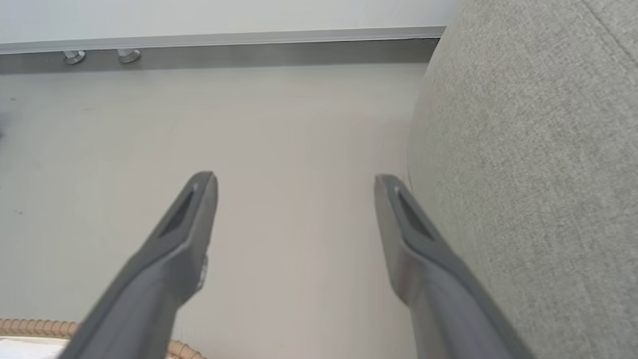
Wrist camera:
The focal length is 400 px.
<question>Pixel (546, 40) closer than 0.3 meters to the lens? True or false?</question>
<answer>True.</answer>
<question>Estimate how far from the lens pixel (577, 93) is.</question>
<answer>About 0.18 meters.</answer>
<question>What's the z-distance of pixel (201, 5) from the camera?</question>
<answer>About 0.56 meters.</answer>
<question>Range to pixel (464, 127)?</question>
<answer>About 0.25 meters.</answer>
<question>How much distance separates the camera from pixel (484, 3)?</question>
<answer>About 0.26 meters.</answer>
